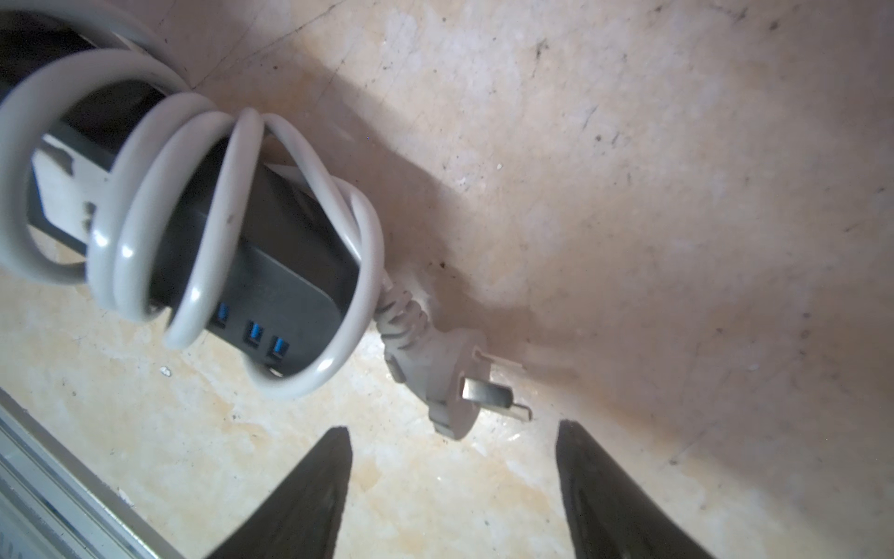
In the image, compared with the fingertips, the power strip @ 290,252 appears higher.
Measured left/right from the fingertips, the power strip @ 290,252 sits 0.048 meters left.
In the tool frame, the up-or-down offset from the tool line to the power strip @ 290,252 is 0.052 meters up.
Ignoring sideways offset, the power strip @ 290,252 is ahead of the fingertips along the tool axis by 0.022 meters.
